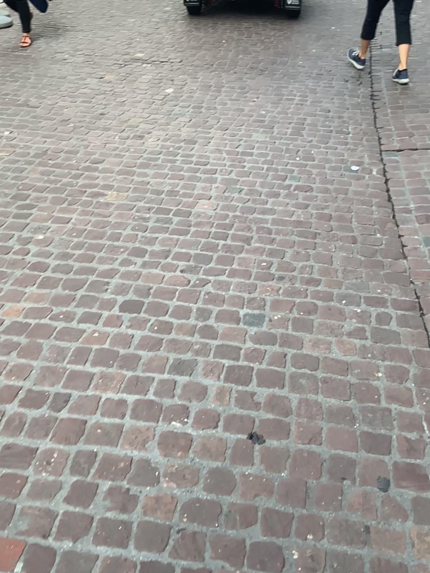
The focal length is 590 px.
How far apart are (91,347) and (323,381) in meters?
0.84

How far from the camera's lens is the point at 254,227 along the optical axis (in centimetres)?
292

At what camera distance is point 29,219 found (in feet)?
9.75

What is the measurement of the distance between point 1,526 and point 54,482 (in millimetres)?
178

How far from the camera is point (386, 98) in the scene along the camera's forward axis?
463cm

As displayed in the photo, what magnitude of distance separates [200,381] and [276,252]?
0.90m

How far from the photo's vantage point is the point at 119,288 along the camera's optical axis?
2.49m

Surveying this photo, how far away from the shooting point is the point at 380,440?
1.83 meters

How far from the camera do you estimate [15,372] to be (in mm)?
2075

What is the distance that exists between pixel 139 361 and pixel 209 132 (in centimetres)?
228

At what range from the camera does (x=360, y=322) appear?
90.8 inches

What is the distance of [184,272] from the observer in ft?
8.51

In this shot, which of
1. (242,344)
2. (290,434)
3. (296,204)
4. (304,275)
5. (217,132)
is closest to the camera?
(290,434)

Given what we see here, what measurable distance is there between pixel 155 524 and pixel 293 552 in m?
0.36

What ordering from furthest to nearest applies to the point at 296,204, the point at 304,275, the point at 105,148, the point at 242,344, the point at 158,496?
the point at 105,148 > the point at 296,204 > the point at 304,275 > the point at 242,344 > the point at 158,496

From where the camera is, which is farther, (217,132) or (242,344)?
(217,132)

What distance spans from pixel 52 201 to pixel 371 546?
7.53 ft

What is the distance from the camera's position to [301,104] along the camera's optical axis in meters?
4.48

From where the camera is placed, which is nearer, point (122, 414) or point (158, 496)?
point (158, 496)

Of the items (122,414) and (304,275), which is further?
(304,275)

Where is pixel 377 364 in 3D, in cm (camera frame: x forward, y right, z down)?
(211, 57, 27)

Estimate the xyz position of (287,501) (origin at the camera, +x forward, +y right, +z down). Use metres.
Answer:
(1.66, 0.20, 0.59)

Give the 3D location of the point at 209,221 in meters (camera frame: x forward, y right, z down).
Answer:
(2.96, -0.03, -0.32)
